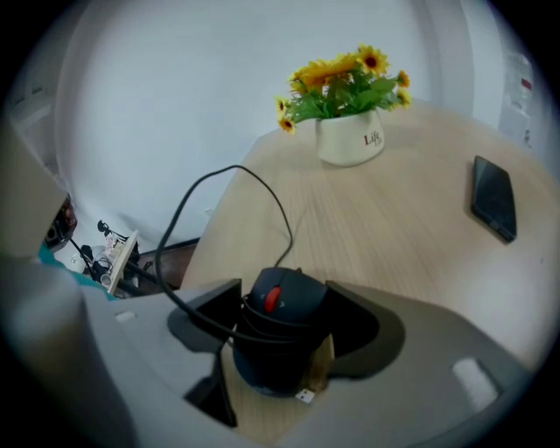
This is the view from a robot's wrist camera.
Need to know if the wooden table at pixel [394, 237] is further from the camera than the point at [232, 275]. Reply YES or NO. NO
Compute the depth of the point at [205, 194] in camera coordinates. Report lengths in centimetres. 104.4 cm
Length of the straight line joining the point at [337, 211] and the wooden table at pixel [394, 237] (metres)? 0.068 m
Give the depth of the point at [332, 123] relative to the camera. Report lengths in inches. 6.2 in
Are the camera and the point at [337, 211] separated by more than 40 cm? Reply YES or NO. NO
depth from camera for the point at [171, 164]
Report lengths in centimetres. 80.3 cm
